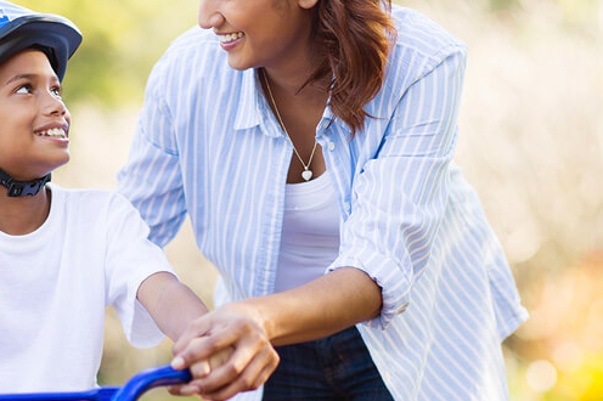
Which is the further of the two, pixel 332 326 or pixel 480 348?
pixel 480 348

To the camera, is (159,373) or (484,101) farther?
(484,101)

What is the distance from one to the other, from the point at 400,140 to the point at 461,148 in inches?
265

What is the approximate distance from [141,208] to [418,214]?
81 centimetres

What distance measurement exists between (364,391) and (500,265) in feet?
1.81

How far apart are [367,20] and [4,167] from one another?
0.92 metres

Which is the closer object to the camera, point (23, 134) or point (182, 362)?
point (182, 362)

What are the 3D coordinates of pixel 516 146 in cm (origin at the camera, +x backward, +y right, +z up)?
(-952, 165, 42)

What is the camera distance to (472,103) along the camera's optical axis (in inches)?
382

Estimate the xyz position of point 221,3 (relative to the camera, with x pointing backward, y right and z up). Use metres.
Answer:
(-2.86, -0.19, 0.47)

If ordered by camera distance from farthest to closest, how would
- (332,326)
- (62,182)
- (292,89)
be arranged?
(62,182), (292,89), (332,326)

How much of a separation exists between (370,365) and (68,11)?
12998 millimetres

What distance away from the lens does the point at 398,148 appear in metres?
2.87

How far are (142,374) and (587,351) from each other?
638cm

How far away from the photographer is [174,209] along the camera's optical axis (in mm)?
3271

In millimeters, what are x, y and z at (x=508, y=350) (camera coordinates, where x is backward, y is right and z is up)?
(-9034, 1513, -1098)

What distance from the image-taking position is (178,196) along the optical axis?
10.7 feet

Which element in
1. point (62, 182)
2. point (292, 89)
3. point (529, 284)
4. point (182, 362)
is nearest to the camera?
point (182, 362)

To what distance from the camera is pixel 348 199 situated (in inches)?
118

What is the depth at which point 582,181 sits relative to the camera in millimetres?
9386

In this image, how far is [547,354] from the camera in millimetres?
8448

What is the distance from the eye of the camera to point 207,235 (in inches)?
128

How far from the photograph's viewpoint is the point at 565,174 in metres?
9.43
